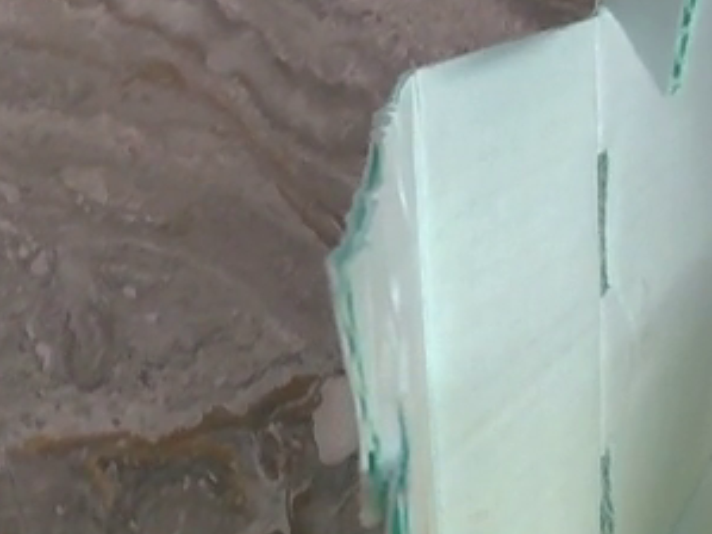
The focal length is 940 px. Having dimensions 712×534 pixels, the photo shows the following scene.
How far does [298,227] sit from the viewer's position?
216mm

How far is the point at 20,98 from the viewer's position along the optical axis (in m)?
0.204

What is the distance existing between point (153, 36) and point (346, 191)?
5.8cm

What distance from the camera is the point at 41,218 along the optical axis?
0.641 feet

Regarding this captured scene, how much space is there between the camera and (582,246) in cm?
12.1

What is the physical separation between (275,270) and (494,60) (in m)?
0.119

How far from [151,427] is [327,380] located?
39 mm

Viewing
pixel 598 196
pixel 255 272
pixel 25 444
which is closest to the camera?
pixel 598 196

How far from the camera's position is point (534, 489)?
0.120m

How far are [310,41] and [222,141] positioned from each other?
0.040 m

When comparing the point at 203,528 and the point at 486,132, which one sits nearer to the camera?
the point at 486,132

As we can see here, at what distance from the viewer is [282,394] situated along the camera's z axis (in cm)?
19.9

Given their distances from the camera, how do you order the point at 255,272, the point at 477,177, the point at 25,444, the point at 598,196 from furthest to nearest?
the point at 255,272, the point at 25,444, the point at 598,196, the point at 477,177

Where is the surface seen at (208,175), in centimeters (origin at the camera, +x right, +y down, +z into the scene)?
(-3.3, -2.1, 21.3)

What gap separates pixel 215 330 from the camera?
0.654ft

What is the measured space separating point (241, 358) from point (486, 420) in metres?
0.100

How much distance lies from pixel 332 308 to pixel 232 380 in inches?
1.14

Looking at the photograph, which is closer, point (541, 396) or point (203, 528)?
point (541, 396)

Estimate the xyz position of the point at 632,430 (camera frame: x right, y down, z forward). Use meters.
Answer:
(0.044, 0.026, 0.146)

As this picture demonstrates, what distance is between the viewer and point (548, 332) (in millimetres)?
117

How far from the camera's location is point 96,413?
0.184 metres

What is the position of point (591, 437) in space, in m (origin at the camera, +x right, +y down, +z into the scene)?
(0.034, 0.024, 0.132)
